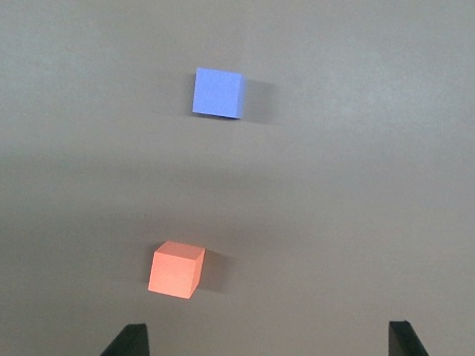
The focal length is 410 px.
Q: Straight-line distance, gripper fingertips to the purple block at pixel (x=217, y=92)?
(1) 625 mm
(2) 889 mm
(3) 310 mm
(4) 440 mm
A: 4
